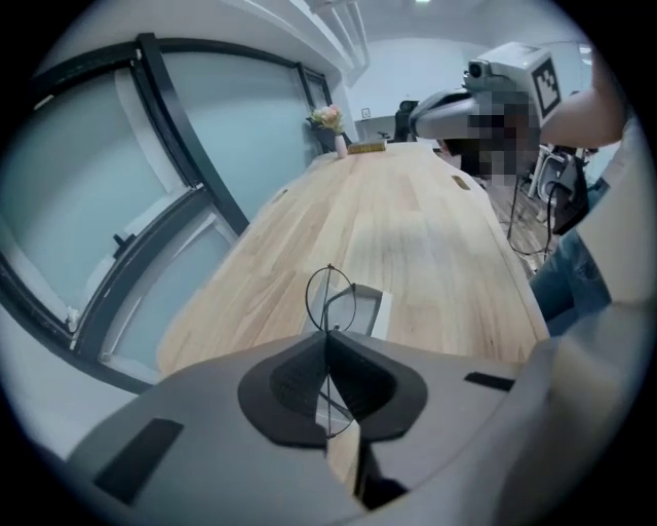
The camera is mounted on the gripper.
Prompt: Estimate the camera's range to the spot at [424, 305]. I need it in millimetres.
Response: 188

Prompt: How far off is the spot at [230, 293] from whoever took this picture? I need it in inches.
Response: 11.8

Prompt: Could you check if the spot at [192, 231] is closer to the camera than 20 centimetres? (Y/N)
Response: N

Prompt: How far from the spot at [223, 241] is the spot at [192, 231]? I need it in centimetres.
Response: 17.7

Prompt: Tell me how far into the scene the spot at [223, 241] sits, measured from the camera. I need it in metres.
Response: 0.723

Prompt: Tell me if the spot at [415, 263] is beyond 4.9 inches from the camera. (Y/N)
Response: Y

